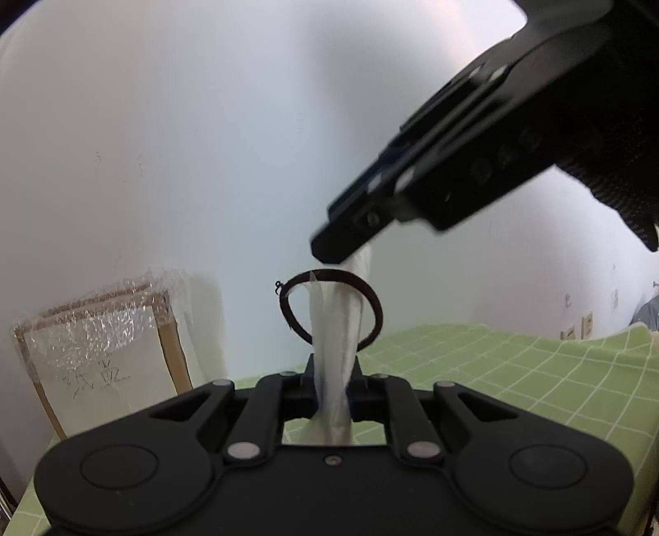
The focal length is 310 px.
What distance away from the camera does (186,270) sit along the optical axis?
37.7 cm

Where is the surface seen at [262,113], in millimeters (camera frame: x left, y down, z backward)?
(109, -250, -416)

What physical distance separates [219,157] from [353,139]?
218 millimetres

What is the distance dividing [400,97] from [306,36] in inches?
8.43

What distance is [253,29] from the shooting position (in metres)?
0.39

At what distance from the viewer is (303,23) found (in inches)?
16.38

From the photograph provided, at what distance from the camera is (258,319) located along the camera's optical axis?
417mm

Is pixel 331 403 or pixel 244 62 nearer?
pixel 331 403

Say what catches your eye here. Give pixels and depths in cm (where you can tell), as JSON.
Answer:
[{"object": "rolled white shopping bag", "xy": [336, 350], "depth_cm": 11.3}, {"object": "dark hair tie", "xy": [373, 300]}]

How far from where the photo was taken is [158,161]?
35.7cm

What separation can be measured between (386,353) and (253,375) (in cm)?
19.6

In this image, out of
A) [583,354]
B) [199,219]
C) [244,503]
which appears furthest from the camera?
[199,219]

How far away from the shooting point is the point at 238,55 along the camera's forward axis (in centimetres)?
38.4

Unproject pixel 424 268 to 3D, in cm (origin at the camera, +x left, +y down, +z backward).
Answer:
(-15.7, -1.4, -51.8)

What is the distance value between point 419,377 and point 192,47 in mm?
590

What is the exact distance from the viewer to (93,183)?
317 mm

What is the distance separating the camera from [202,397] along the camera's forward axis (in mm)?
81

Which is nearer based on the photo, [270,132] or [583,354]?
[583,354]
